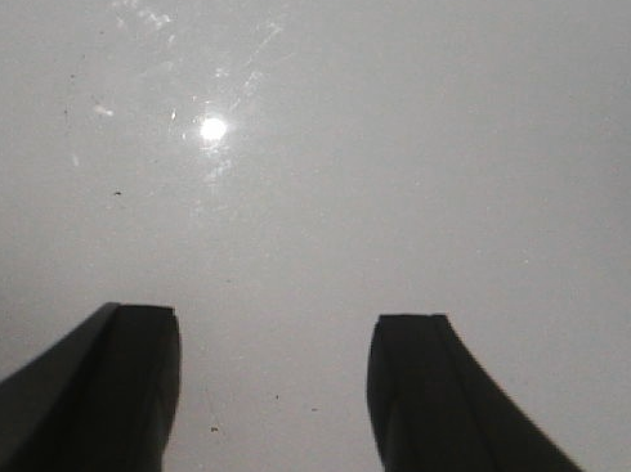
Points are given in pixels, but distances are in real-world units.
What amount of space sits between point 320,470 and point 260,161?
0.14m

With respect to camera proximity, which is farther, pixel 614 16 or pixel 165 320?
pixel 614 16

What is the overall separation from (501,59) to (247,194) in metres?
0.15

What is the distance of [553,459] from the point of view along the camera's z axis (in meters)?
0.08

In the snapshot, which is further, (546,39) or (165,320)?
(546,39)

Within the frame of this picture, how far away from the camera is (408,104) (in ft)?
1.02

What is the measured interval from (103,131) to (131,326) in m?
0.21

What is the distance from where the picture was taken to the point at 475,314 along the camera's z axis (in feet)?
0.90

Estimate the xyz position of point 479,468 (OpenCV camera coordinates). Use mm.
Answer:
(20, 28, 79)

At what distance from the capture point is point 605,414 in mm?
264

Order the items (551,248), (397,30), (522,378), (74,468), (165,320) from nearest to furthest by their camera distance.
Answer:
(74,468) → (165,320) → (522,378) → (551,248) → (397,30)

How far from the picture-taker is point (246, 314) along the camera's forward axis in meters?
0.27

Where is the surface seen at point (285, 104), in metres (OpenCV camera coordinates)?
(-0.015, -0.065, 0.308)

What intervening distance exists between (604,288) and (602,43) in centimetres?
13.2

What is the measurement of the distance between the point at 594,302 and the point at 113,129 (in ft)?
0.76

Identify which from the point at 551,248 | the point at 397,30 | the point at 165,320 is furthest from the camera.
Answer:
the point at 397,30

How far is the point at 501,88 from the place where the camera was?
1.041 feet

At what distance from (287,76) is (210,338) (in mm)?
136

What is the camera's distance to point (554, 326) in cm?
27.5

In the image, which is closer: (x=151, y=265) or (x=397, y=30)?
(x=151, y=265)

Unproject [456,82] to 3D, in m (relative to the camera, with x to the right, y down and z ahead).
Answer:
(0.070, -0.077, 0.317)

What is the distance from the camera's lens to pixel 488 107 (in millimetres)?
313

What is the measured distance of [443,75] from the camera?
319 mm
